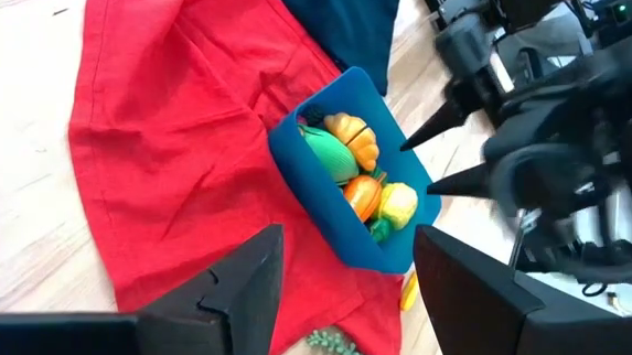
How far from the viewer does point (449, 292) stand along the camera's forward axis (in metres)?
0.082

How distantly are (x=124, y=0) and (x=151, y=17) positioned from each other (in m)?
0.025

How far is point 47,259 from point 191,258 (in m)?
0.091

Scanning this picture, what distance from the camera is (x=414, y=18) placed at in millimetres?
599

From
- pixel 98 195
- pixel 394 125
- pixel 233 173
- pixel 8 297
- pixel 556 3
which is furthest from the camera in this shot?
pixel 556 3

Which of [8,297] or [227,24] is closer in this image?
[8,297]

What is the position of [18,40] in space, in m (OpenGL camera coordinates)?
(-0.204, 0.094, -0.247)

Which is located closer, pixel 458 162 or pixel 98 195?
pixel 98 195

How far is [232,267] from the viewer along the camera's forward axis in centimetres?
7.5

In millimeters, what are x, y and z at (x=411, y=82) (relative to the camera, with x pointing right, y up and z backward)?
(149, 148, -552)

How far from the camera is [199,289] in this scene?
0.065 metres

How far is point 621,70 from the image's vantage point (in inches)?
9.17

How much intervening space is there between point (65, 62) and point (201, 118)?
4.00 inches

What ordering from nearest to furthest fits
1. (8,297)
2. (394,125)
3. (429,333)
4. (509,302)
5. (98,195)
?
(509,302)
(8,297)
(98,195)
(394,125)
(429,333)

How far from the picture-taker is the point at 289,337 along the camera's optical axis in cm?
32.3

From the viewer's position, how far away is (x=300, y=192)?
0.348m

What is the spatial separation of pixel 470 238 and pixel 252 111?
1.377ft

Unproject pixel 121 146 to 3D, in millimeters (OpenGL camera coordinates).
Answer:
(-145, 23, -269)

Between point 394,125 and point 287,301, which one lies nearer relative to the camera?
point 287,301

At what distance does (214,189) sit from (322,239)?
0.411 feet

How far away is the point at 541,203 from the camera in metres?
0.247

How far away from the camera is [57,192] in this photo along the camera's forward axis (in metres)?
0.243

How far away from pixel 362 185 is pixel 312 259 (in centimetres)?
9.3
